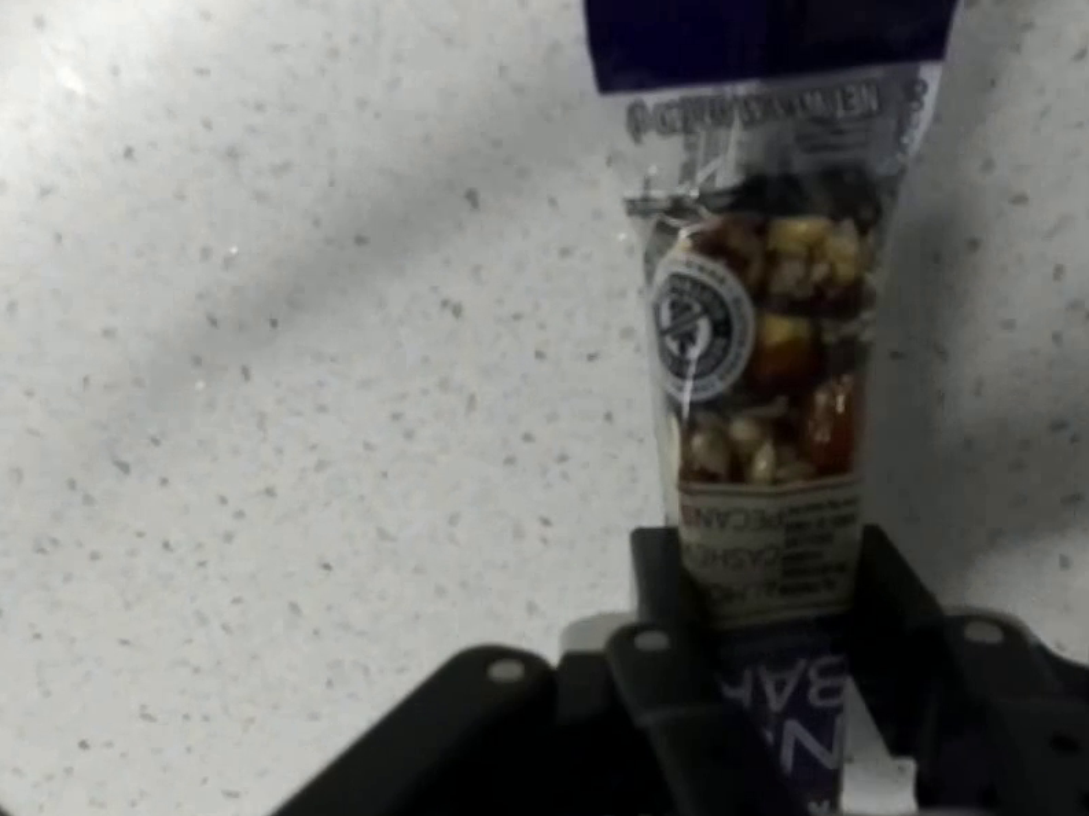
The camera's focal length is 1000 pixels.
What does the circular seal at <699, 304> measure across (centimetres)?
1.3 centimetres
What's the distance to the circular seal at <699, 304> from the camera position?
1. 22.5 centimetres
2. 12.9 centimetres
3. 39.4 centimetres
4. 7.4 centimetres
2
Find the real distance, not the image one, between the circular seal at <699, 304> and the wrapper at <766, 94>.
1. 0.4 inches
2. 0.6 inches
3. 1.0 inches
3
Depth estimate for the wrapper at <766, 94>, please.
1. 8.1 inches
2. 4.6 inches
2
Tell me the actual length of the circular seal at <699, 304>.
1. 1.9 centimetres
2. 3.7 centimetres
1
